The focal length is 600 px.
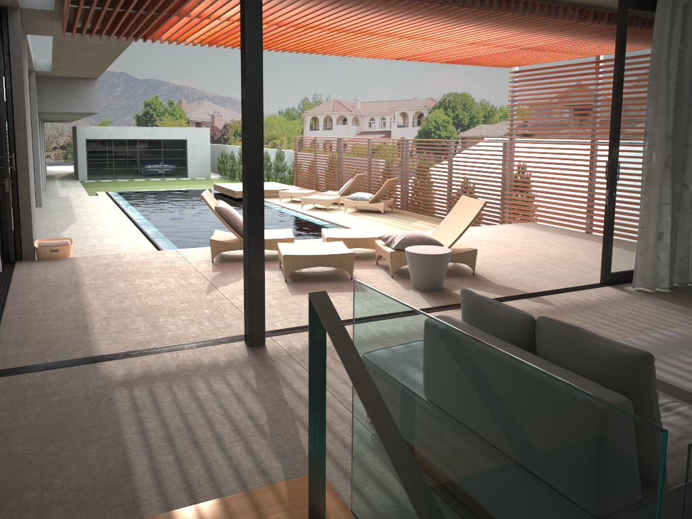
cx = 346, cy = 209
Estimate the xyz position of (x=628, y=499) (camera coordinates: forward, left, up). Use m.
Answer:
(1.24, -0.59, -0.60)

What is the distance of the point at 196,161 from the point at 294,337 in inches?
1178

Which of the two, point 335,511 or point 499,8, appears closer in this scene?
point 335,511

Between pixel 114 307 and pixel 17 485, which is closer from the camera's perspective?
pixel 17 485

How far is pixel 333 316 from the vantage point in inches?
81.9

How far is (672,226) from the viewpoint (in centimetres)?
605

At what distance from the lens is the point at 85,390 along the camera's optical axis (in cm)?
358

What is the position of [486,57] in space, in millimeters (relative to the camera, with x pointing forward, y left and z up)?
(9567, -2257, 2429)

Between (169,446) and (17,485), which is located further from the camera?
(169,446)

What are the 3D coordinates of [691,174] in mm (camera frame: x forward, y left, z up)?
(6010, -3479, 356)

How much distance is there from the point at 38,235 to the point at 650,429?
11287 millimetres

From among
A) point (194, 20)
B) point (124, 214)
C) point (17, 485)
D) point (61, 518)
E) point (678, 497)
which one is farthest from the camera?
point (124, 214)

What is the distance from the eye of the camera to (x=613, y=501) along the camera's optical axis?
1275mm

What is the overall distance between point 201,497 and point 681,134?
5.57 meters

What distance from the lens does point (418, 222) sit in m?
12.6

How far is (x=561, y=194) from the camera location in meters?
10.1

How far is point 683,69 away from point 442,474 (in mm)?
5479

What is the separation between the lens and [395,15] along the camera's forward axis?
248 inches

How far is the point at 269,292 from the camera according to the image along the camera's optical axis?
19.3 ft

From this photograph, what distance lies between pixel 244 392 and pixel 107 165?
3036 centimetres

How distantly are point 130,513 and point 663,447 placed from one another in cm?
212

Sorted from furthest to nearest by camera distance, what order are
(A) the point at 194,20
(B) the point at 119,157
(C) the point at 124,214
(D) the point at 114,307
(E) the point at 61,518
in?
(B) the point at 119,157 → (C) the point at 124,214 → (A) the point at 194,20 → (D) the point at 114,307 → (E) the point at 61,518

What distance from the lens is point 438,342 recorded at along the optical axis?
184 cm
